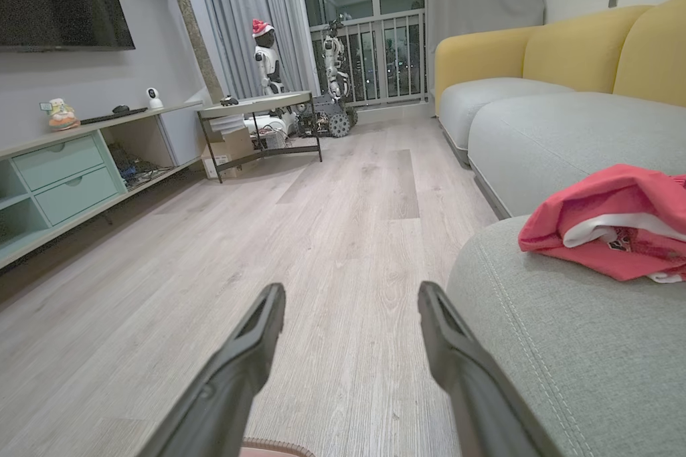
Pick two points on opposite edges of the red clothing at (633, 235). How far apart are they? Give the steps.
Physical size ≈ 10.6 cm
Edge pixels: (626, 280), (644, 169)
Size in pixels = √((644 − 626)² + (280 − 169)²) = 112 px
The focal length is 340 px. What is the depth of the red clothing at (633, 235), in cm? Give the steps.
Depth = focal length × physical size / size in pixels = 340 × 10.6 / 112 = 32.2 cm
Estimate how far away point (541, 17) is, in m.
2.906
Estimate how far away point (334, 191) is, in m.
1.842
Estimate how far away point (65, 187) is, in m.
1.447
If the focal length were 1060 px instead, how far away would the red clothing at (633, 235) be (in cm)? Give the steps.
Depth = focal length × physical size / size in pixels = 1060 × 10.6 / 112 = 100.3 cm
